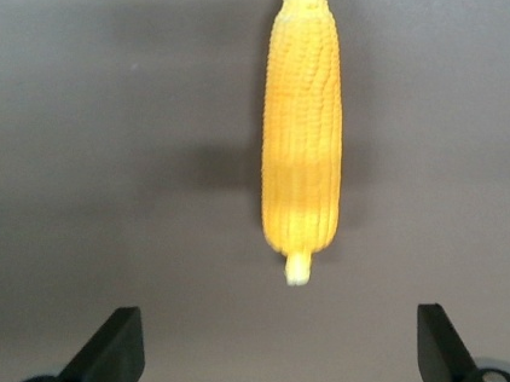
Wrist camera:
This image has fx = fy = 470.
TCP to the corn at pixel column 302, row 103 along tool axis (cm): 11.1
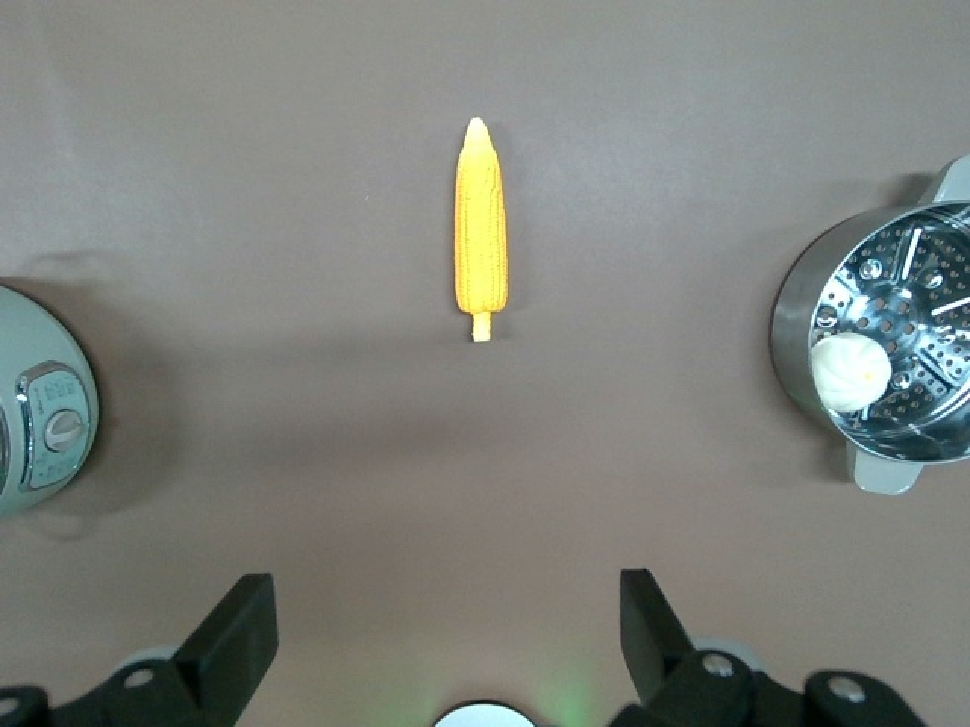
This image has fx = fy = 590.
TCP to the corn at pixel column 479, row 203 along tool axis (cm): 39.6
